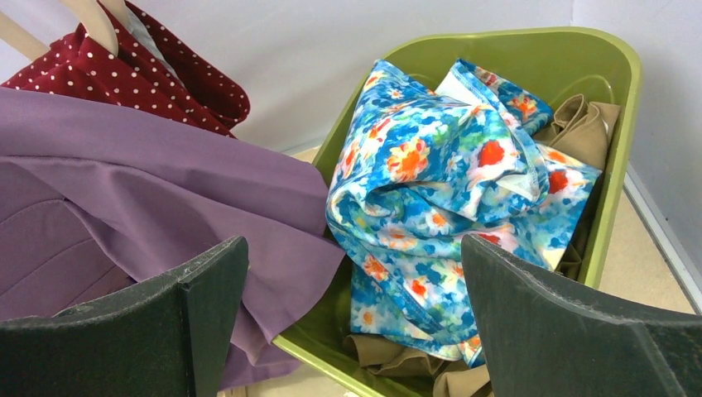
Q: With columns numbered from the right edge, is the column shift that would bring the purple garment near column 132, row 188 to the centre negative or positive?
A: Negative
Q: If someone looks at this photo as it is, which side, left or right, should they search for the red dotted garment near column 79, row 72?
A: Left
